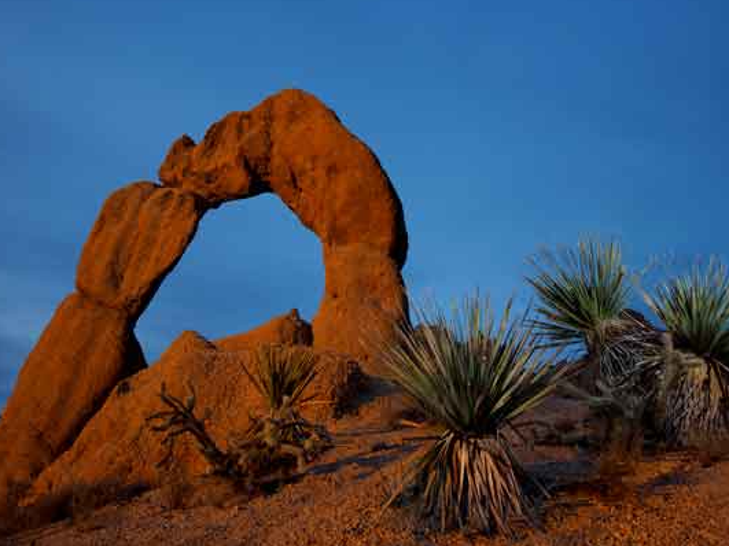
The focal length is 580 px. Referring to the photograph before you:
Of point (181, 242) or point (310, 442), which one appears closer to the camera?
point (310, 442)

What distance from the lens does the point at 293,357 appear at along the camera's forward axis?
8.25 m

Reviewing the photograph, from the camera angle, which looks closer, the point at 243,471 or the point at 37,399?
the point at 243,471

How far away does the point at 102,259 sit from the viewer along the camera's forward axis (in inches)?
652

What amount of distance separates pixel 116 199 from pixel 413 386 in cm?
1509

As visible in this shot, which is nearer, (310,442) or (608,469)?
(608,469)

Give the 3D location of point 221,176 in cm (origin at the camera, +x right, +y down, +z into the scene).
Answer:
(-418, -285, 1730)

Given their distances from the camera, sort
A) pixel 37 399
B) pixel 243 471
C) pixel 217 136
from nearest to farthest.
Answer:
pixel 243 471 → pixel 37 399 → pixel 217 136

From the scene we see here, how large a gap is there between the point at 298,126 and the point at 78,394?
9048mm

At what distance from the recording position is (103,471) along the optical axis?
10.4 metres

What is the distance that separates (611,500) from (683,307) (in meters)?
3.01

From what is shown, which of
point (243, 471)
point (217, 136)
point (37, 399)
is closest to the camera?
point (243, 471)

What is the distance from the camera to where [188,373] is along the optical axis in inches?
442

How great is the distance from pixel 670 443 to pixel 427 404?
441 centimetres

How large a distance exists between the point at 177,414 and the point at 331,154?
1038 cm

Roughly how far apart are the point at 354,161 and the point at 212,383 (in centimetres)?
731

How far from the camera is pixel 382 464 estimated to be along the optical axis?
7.49m

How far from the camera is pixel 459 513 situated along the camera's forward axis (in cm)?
476

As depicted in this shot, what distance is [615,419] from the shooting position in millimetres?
6807

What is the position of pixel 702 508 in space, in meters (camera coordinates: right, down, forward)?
(3.11, 2.17, 5.27)

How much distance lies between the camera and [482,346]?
4888 millimetres

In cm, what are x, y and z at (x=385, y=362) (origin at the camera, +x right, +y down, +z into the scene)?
(18, 78, 508)

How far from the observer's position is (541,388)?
5.08 m
